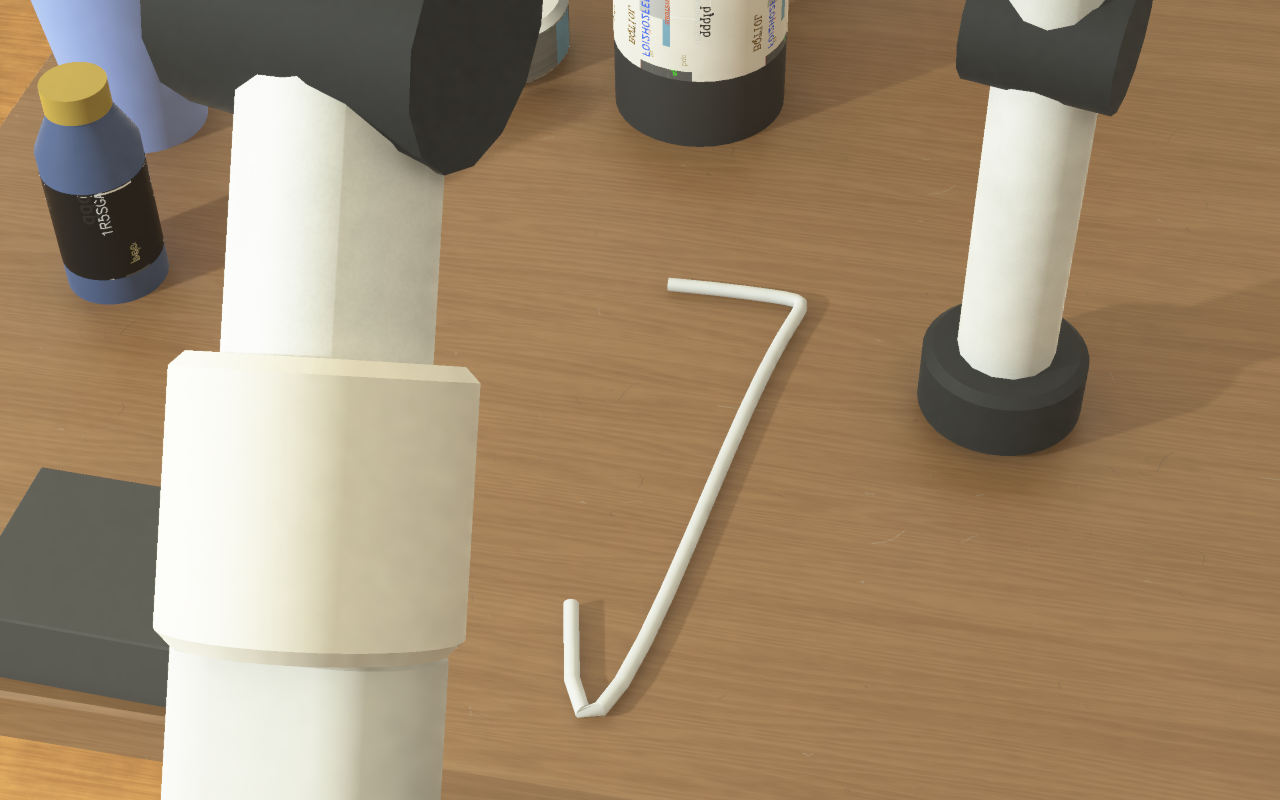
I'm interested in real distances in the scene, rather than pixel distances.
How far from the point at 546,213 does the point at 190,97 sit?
0.60 m

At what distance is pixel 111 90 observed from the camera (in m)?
1.02

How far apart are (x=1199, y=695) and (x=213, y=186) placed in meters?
0.53

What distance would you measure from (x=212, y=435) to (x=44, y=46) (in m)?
2.54

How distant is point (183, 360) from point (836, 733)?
0.45 meters

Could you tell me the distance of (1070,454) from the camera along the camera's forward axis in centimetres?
89.1

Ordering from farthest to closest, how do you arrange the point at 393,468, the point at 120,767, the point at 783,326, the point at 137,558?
the point at 120,767 > the point at 783,326 > the point at 137,558 > the point at 393,468

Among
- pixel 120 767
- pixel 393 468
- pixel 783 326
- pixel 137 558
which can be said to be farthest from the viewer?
pixel 120 767

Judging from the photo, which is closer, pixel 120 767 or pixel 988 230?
pixel 988 230

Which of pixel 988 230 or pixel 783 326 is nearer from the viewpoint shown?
pixel 988 230

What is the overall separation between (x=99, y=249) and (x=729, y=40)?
0.32 metres

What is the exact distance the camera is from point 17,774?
1.93 m

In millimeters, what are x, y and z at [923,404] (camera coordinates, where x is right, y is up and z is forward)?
(123, -2, 901)

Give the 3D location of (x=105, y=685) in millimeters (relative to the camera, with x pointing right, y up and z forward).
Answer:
(-205, -110, 797)

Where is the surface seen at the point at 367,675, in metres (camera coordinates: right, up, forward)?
(-0.051, -0.051, 0.385)

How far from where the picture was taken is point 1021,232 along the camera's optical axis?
820mm

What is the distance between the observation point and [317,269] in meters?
0.39

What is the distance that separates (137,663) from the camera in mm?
782

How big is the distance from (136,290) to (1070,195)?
433mm

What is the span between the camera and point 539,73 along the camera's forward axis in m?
1.08

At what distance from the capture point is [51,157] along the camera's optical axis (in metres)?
0.92

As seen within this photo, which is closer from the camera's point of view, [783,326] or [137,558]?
[137,558]

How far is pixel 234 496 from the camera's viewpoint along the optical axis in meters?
0.38
